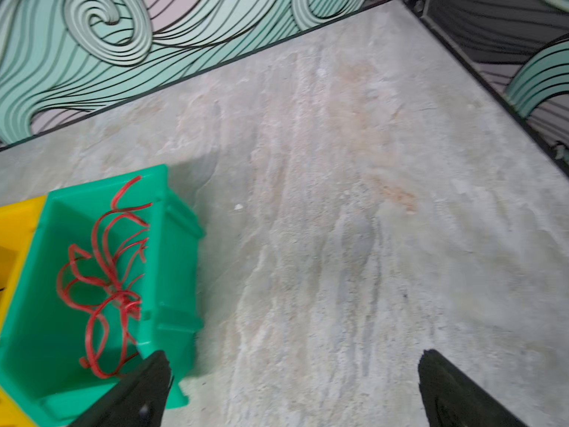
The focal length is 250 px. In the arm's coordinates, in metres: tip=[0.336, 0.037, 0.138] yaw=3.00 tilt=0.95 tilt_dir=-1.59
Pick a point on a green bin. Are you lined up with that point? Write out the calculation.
Green bin: at (37, 370)
Going straight down, the gripper lands at: (317, 360)
Error right in the image ≈ -0.204 m
Error up in the image ≈ -0.005 m
Image right, in the arm's axes = (cos(yaw), sin(yaw)) = (cos(3.00), sin(3.00)) = (-0.990, 0.141)
Image up, in the arm's axes = (-sin(yaw), cos(yaw)) = (-0.141, -0.990)
Move = error right × image right + error up × image up = -0.204 × (-0.990, 0.141) + (-0.005) × (-0.141, -0.990) = (0.203, -0.024) m
Target = tip + move = (0.336, 0.037) + (0.203, -0.024) = (0.539, 0.013) m
Distance to move = √(0.203² + (-0.024)²) = 0.204 m
Lined up (within 0.02 m)? 0.204 ≥ 0.02, so no
